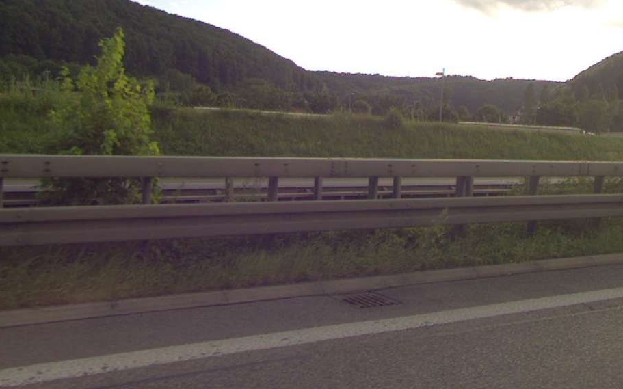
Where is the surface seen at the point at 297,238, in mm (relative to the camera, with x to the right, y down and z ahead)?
(-158, 459, 7403)

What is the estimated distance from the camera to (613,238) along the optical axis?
30.6 feet

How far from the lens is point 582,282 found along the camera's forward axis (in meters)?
7.32

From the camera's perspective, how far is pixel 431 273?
7.36 metres

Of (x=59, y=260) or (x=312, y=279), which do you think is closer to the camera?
(x=59, y=260)

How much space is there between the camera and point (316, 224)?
7.04m

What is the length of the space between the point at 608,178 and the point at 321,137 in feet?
73.4

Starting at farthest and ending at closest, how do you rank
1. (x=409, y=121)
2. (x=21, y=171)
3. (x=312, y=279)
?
(x=409, y=121), (x=312, y=279), (x=21, y=171)

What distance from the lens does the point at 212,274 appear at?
6406 mm

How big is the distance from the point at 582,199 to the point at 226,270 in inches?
208

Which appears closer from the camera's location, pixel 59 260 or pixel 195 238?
pixel 59 260

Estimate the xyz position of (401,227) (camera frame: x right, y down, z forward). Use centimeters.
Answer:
(111, 38, 826)

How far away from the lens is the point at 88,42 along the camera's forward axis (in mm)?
7253

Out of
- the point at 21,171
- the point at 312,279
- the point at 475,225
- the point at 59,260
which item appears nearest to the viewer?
the point at 21,171

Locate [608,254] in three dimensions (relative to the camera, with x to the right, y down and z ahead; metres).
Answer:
(3.85, 0.74, 8.79)

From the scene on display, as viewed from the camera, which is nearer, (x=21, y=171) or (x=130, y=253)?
(x=21, y=171)

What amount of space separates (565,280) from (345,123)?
26.9 metres

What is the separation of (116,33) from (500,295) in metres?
4.73

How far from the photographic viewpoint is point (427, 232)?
26.8 ft

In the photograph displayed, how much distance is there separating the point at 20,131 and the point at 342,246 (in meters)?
21.1

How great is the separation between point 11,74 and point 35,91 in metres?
1.13

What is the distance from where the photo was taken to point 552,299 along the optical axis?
21.4ft

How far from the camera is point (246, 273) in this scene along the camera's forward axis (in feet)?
21.4
